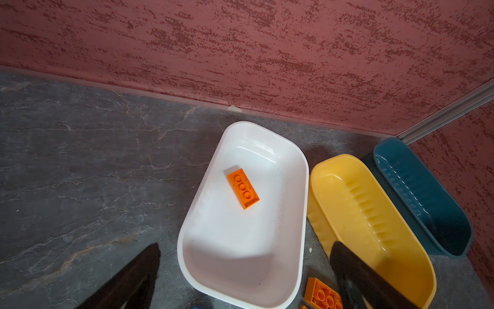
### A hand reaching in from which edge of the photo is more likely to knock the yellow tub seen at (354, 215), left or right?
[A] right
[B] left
A

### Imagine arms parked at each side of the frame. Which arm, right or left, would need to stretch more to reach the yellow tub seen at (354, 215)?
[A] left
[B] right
A

